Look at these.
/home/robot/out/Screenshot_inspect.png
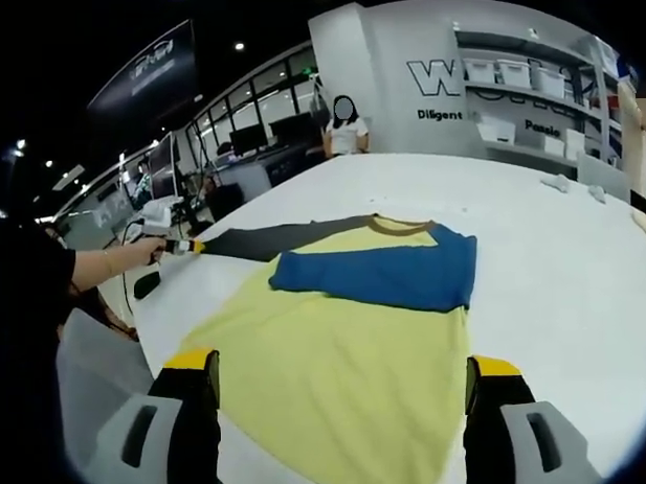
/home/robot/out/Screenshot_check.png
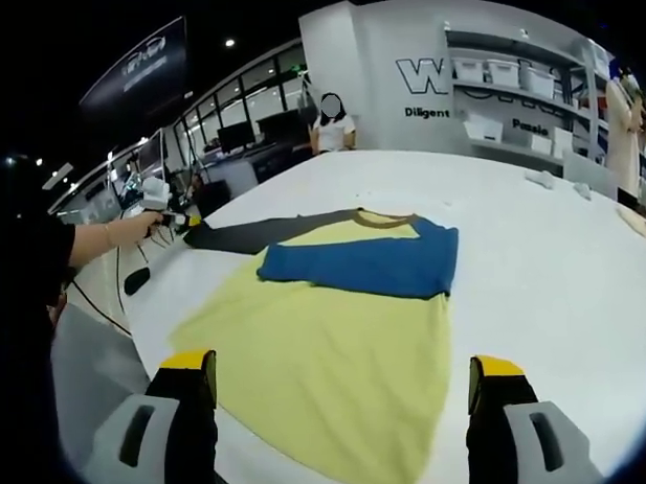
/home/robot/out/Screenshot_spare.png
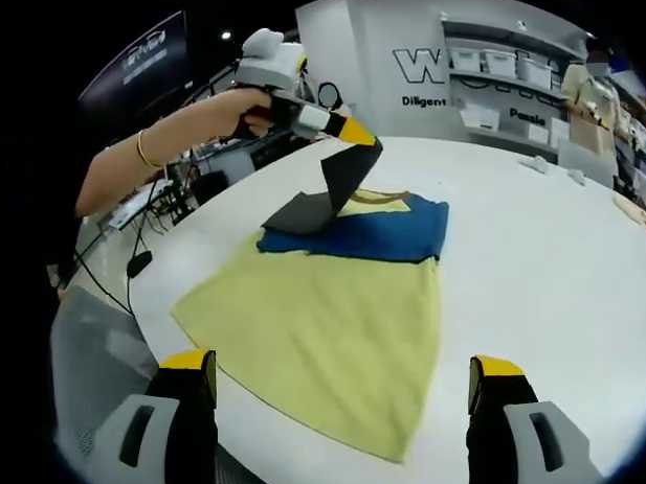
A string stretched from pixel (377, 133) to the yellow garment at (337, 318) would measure 2.74 metres.
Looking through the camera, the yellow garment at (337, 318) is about 0.23 metres away.
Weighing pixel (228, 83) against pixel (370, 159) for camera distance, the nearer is pixel (370, 159).
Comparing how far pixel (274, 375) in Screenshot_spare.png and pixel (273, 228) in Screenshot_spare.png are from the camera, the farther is pixel (273, 228) in Screenshot_spare.png.
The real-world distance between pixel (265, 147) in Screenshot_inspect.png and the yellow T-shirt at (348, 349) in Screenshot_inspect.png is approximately 3.15 metres.
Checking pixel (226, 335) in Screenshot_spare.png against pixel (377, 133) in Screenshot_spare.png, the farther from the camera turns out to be pixel (377, 133) in Screenshot_spare.png.
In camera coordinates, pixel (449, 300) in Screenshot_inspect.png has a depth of 0.23 metres.
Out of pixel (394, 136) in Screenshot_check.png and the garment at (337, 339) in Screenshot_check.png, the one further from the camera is pixel (394, 136) in Screenshot_check.png.
